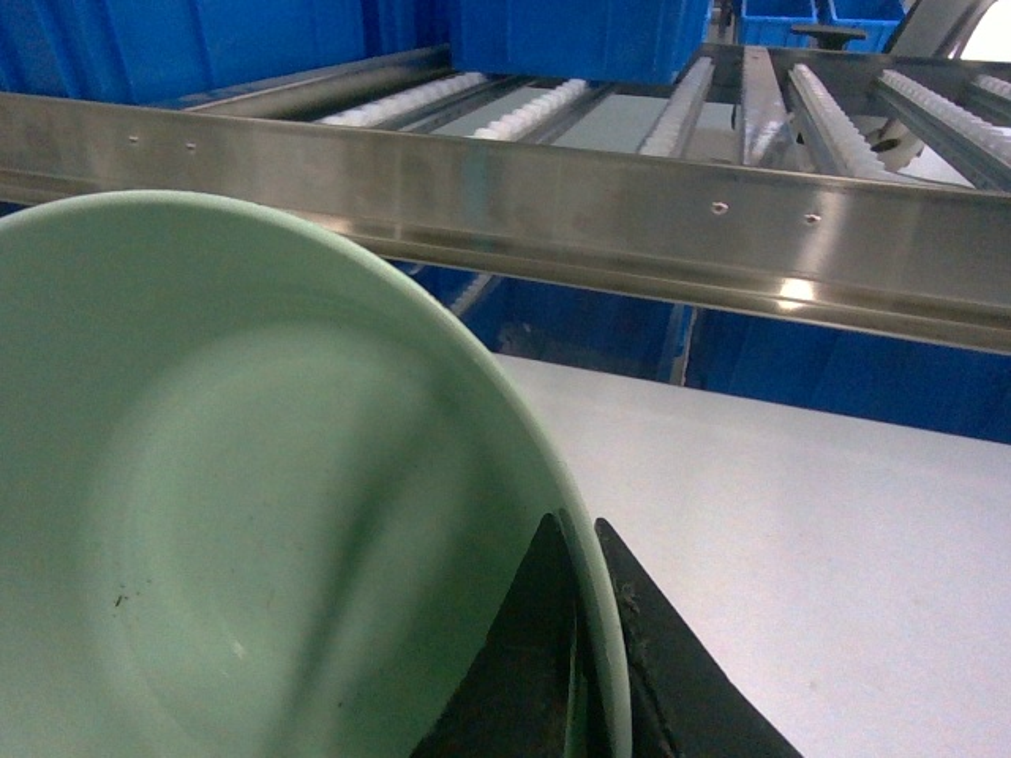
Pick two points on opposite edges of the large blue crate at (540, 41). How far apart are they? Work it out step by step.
Physical span ≈ 34.6 cm
Opposite edges: (452, 41), (700, 41)
Span in the image = 700 - 452 = 248 px
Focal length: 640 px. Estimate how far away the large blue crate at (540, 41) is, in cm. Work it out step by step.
Distance = focal length * physical span / span in the image = 640 * 34.6 / 248 = 89.3 cm
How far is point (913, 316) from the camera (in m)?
0.43
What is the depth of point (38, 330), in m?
0.10
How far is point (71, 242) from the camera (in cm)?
7.9
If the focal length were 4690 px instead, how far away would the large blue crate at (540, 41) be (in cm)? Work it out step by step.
Distance = focal length * physical span / span in the image = 4690 * 34.6 / 248 = 654.3 cm
